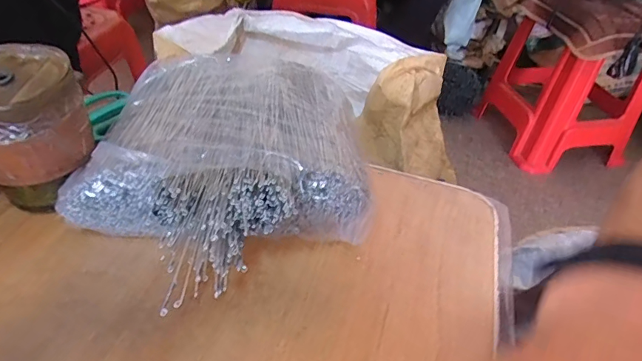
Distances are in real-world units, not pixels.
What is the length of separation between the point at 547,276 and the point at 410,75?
0.978 feet

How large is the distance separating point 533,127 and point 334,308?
141.0cm

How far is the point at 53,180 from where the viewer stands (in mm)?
336

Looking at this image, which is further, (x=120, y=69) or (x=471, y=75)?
(x=471, y=75)

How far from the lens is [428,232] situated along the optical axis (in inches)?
14.99

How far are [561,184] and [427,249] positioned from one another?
125.4 centimetres

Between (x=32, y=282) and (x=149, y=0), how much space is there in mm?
1469

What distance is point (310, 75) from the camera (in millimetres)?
434

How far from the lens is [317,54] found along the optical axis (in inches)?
21.99

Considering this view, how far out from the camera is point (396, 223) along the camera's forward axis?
1.252ft

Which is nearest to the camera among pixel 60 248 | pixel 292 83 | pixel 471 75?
pixel 60 248

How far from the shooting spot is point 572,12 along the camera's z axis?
1.33 meters

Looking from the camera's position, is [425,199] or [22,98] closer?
[22,98]

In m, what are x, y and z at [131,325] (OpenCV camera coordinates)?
(-0.127, 0.097, 0.293)

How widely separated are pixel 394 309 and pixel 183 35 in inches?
15.73

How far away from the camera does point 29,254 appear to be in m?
0.33

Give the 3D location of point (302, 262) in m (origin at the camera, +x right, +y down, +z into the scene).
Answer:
(-0.015, 0.064, 0.342)

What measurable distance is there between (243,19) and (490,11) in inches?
70.86

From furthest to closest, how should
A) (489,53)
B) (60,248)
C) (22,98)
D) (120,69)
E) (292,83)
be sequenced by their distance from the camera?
(489,53) > (120,69) > (292,83) > (60,248) > (22,98)

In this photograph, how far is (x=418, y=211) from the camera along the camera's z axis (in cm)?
39.8

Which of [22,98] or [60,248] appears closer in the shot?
[22,98]

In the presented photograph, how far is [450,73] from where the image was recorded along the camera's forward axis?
1.61 metres

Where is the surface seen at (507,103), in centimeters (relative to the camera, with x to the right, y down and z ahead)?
(67.6, -27.8, 158.5)
